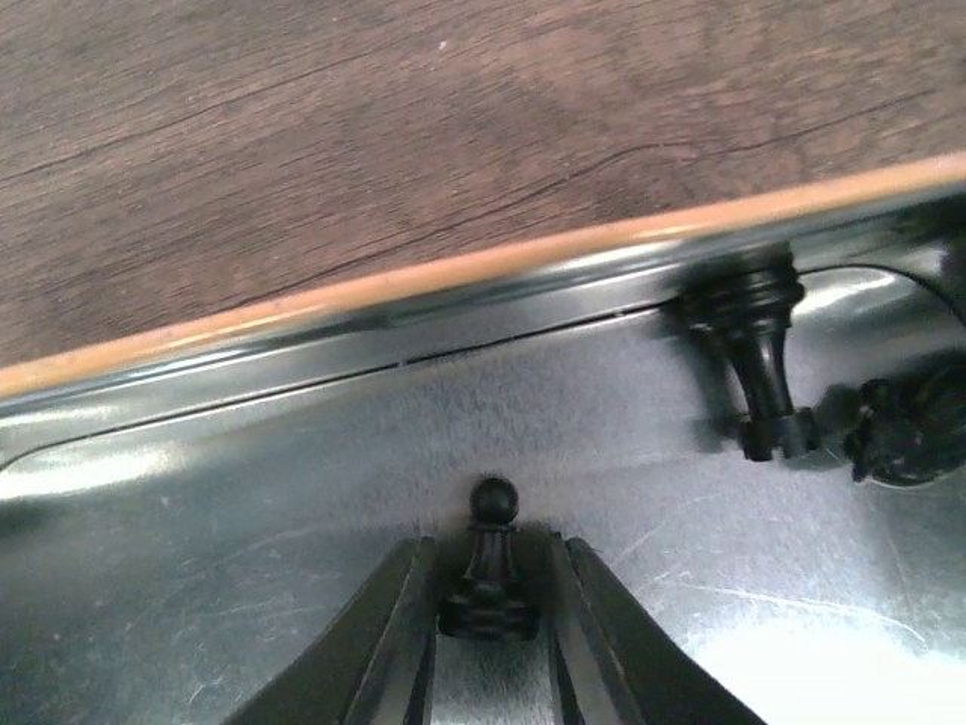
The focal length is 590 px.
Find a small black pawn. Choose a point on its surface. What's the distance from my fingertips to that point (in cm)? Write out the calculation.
Where the fingertips would meet: pixel (489, 575), depth: about 9.5 cm
Small black pawn: pixel (488, 607), depth: about 8.9 cm
Forward = object depth - fingertip depth = 8.9 - 9.5 = -0.6 cm
Right of the fingertips: about 0.0 cm
Down from the fingertips: about 0.3 cm
Straight-line distance = sqrt(forward^2 + right^2 + down^2) = sqrt((-0.6)^2 + 0.0^2 + 0.3^2) = 0.7 cm
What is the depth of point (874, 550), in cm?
9.7
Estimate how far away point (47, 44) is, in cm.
11.7
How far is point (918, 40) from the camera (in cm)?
11.0
